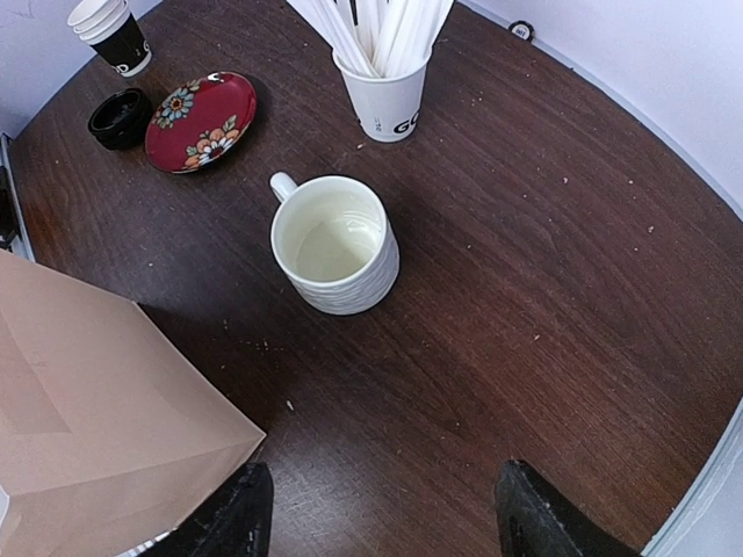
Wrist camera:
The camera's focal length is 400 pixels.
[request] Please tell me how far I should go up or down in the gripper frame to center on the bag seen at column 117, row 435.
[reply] 5.3 centimetres down.
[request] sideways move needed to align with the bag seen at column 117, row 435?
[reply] 13.5 centimetres to the left.
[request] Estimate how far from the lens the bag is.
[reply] 16.1 centimetres.
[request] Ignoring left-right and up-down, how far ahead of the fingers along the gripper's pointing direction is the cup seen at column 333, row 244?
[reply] 27.9 centimetres.
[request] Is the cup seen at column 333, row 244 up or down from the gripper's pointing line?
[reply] Down.
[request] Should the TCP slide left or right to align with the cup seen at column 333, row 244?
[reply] Left.
